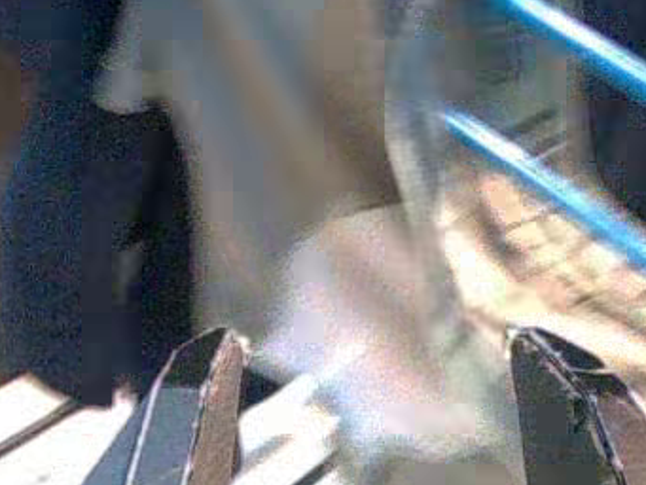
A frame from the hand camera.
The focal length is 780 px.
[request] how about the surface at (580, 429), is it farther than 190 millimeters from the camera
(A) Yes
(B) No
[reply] (B) No
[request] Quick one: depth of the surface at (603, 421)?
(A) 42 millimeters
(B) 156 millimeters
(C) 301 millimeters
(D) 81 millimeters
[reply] (D) 81 millimeters
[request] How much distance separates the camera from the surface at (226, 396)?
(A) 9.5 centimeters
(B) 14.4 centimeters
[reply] (A) 9.5 centimeters
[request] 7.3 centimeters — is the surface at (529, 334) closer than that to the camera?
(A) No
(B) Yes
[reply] (A) No
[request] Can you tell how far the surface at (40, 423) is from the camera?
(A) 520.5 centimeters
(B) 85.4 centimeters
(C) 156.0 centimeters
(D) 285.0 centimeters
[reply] (B) 85.4 centimeters
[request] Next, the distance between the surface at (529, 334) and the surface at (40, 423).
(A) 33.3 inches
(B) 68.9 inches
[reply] (A) 33.3 inches
